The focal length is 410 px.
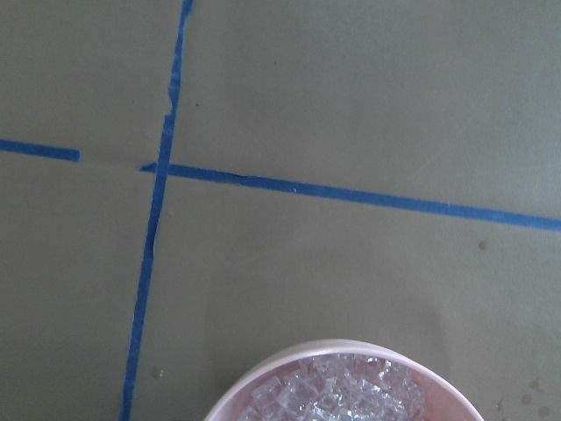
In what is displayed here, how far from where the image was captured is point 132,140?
342 mm

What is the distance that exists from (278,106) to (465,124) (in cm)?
15.5

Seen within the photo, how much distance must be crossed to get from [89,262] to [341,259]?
21.3cm

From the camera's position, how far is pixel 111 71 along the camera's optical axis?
342mm

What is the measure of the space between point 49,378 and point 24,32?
29.8 cm

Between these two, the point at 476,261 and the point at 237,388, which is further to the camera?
the point at 476,261

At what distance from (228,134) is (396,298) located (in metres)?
0.195

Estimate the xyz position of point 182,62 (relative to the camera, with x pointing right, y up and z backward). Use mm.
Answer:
(-83, 123, -339)

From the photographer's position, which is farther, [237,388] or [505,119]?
[505,119]

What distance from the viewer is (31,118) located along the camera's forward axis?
346 millimetres

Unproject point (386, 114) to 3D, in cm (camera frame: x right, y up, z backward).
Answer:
(8.6, 7.8, -33.4)

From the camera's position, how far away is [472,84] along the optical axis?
331 mm

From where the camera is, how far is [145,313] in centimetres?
34.3

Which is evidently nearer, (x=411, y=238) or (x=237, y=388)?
(x=237, y=388)

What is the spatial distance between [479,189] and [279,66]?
19.3cm

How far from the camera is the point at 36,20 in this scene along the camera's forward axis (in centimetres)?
34.5

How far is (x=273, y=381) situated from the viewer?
307mm

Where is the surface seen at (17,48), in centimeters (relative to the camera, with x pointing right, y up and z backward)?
(-22.6, 13.8, -34.6)

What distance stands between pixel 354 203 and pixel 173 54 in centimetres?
19.6

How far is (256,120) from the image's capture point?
33.8 centimetres

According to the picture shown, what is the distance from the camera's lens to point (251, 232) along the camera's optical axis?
339mm
